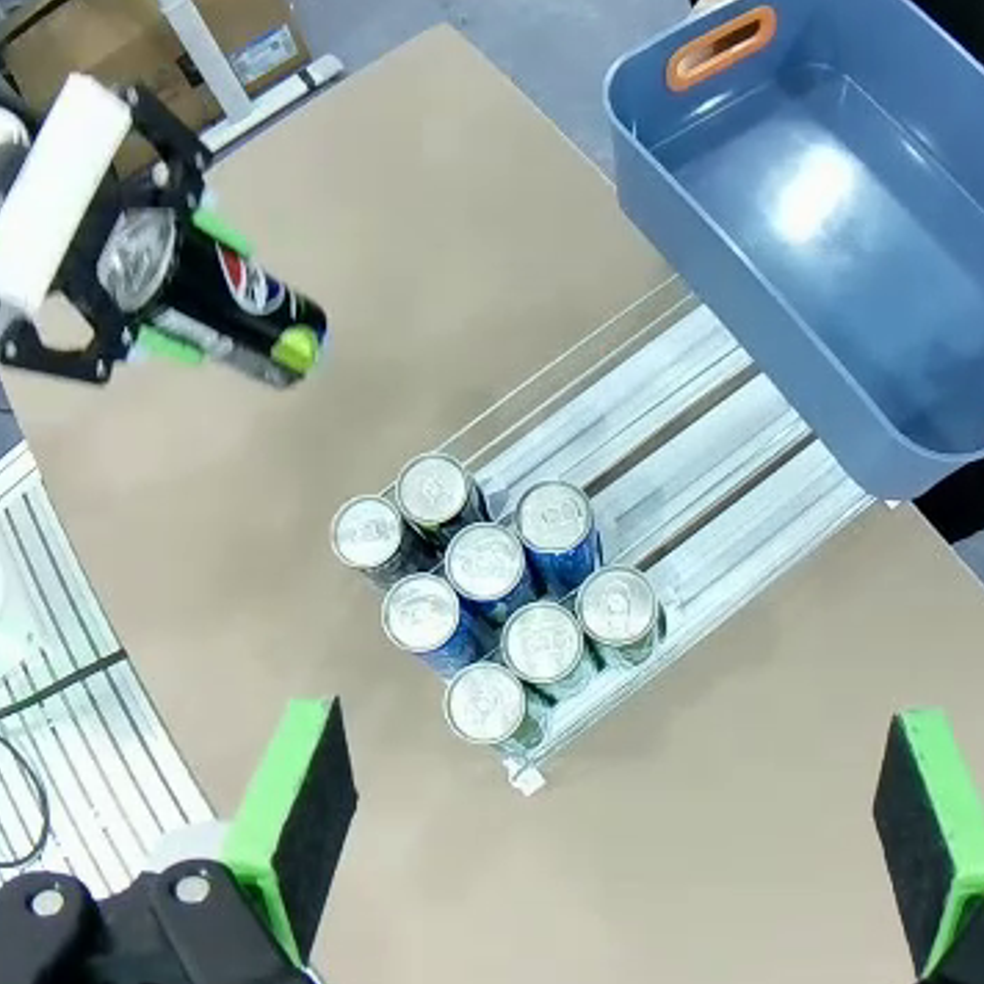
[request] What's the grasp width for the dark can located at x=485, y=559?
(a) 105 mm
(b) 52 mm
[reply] b
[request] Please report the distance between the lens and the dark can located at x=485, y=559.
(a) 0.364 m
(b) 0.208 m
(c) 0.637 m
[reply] c
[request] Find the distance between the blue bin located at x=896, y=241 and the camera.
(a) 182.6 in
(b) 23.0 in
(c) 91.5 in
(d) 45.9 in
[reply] b
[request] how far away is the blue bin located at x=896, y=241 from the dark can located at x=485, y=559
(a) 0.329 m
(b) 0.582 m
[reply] a
